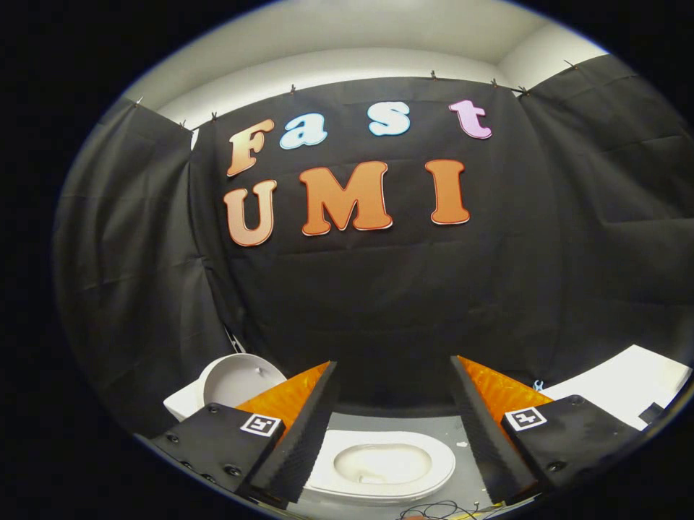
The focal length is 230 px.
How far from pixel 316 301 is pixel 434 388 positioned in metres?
0.84

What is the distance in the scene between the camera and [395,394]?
43.27 inches

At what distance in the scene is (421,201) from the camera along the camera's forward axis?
932mm

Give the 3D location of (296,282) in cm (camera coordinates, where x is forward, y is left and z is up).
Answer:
(110.0, 24.8, -12.3)

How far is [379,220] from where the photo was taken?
97.2 centimetres

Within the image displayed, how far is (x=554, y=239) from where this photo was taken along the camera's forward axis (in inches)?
30.75

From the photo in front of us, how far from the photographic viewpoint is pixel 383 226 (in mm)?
972

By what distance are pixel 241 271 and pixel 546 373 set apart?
188.8 centimetres

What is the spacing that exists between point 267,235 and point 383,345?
82.9cm

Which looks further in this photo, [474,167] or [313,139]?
[313,139]

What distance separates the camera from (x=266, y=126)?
1.03m

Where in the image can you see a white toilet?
(381, 466)

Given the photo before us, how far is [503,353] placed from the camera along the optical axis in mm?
914

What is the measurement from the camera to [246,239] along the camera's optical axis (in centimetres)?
112.7

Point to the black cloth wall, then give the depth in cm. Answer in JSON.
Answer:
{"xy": [387, 303], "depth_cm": 101.7}

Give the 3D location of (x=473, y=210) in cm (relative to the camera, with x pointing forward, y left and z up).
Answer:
(88.9, -54.4, 25.6)

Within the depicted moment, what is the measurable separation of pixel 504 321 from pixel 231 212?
154.1 cm
